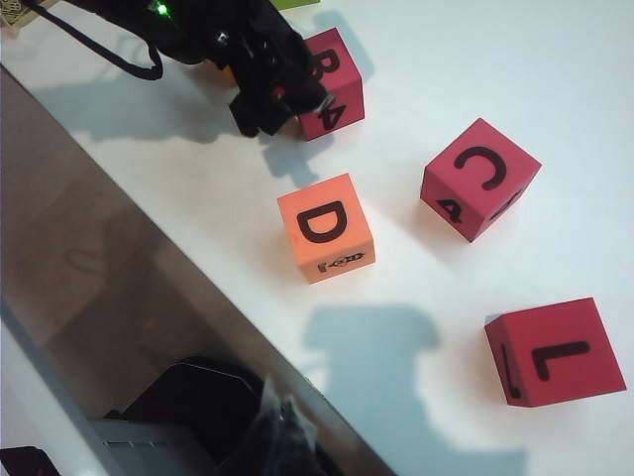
required jaw opening for the orange block seen at (331, 240) (mm):
50
measured depth of the orange block seen at (331, 240) (mm):
284
